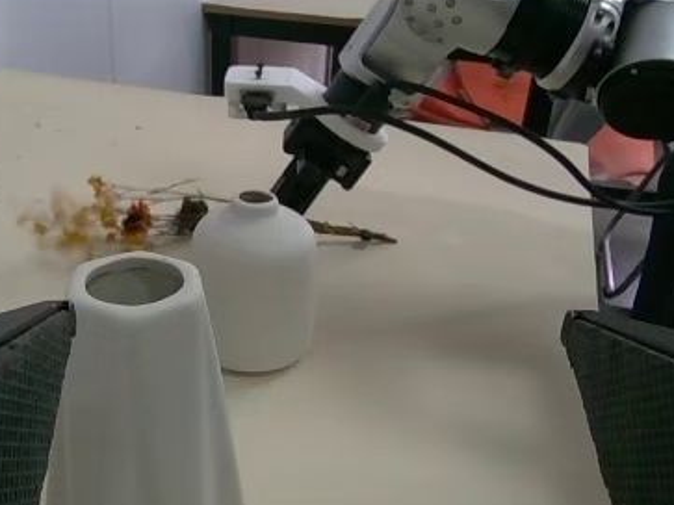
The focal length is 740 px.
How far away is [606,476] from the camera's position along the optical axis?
9.5cm

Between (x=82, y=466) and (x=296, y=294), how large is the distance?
0.18 meters

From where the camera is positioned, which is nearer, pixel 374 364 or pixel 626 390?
pixel 626 390

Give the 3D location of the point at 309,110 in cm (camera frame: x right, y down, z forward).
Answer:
(-1.8, -9.0, 46.9)

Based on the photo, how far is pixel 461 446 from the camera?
367 mm

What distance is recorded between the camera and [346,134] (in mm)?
483

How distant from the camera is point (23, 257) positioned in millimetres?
502

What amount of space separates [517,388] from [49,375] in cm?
35.7

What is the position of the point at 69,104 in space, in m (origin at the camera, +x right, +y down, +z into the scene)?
(-0.315, -0.175, 0.846)

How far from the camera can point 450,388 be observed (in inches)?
16.13

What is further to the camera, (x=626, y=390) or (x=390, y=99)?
(x=390, y=99)

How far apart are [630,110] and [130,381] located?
1.123 ft

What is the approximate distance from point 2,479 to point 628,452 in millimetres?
71

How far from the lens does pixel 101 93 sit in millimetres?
895

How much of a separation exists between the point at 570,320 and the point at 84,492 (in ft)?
0.56

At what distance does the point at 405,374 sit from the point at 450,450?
0.212ft

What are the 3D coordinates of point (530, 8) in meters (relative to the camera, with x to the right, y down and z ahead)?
(0.106, -0.135, 0.423)

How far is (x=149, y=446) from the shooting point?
0.21m

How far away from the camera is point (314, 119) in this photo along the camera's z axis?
48.2 centimetres

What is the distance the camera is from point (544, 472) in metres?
0.36
